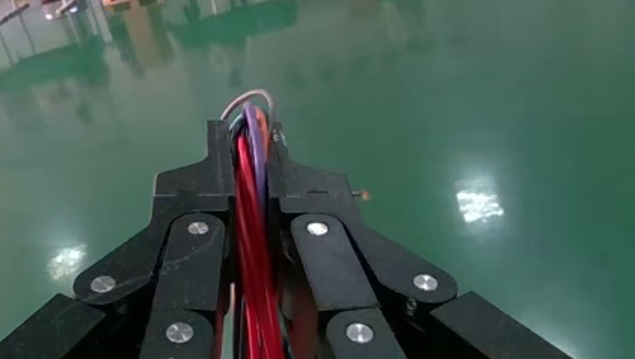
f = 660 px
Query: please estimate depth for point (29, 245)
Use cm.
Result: Approx. 247.8 centimetres
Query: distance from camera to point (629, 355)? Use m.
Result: Approx. 1.600 metres
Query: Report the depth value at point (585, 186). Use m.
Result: Approx. 2.183 metres
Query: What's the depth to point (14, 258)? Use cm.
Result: Approx. 241.8 centimetres
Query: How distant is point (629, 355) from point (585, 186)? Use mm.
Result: Approx. 701 millimetres
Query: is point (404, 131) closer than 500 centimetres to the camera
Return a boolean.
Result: True
